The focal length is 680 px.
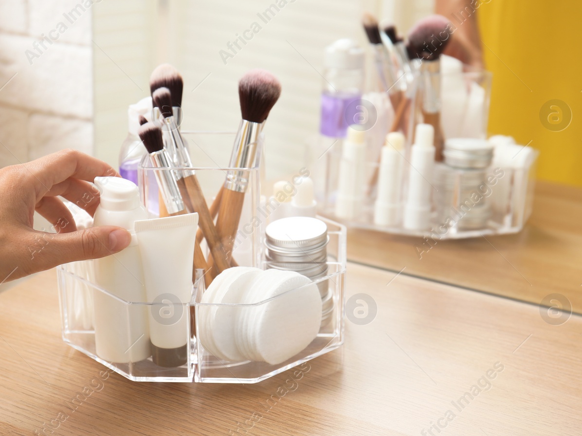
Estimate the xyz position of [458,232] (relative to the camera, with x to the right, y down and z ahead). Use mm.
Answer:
(179, 16, 740)

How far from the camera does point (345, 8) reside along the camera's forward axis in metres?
0.87

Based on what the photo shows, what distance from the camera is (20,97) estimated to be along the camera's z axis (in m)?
1.02

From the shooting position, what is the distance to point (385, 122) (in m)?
0.77

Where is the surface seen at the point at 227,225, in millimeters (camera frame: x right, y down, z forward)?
(-47, 6, 511)

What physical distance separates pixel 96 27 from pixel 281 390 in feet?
2.12

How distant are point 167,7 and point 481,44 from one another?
45 centimetres

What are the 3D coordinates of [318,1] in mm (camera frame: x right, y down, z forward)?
(36, -287, 904)

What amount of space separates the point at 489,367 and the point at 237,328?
0.66 ft

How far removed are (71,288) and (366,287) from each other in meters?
0.28

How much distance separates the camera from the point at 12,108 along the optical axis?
1037 millimetres

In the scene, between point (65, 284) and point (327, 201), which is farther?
point (327, 201)

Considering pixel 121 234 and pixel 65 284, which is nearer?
pixel 121 234

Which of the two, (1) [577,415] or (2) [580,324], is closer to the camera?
(1) [577,415]

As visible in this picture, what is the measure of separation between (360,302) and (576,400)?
20cm

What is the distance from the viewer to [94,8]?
93cm

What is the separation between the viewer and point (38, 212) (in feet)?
1.77

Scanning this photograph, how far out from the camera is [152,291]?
0.47 metres

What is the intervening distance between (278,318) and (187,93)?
2.02ft

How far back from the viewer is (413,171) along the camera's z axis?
2.39ft

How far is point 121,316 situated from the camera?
475 mm

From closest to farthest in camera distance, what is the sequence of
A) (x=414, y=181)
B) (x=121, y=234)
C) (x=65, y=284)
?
1. (x=121, y=234)
2. (x=65, y=284)
3. (x=414, y=181)

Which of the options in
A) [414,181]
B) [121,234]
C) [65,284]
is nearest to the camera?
[121,234]
